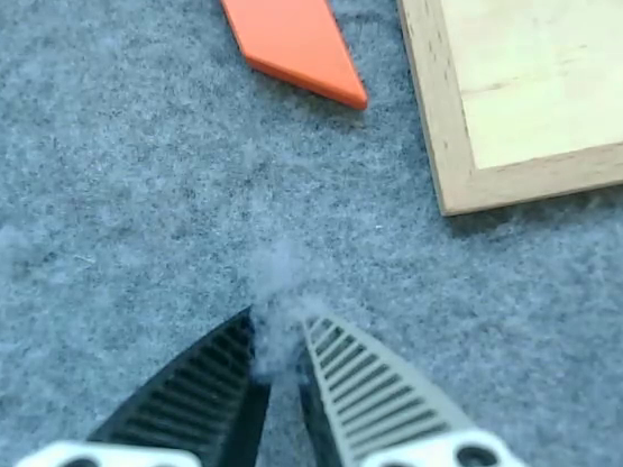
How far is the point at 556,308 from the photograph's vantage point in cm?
12.3

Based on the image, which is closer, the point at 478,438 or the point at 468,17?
the point at 478,438

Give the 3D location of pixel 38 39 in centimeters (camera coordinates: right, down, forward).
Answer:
(-7.8, -5.5, 14.5)

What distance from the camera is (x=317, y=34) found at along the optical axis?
0.414 feet

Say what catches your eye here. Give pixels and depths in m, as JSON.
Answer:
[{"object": "orange parallelogram", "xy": [285, 24], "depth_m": 0.127}]

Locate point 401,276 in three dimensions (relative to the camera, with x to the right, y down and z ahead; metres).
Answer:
(0.023, 0.011, 0.128)

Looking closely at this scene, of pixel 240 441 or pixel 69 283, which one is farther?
pixel 69 283

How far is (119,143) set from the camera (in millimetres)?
141

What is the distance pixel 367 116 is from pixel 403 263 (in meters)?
0.040

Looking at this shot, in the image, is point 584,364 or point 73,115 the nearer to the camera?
point 584,364

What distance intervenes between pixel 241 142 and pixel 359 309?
2.14 inches

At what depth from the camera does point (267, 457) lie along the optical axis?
0.432 feet

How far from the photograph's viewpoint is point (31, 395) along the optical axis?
14.0cm

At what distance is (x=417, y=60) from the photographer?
0.400 feet

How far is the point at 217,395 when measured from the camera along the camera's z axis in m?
0.096

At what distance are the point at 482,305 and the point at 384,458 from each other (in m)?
0.063

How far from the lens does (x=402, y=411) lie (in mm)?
85

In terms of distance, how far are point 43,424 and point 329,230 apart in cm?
9.3
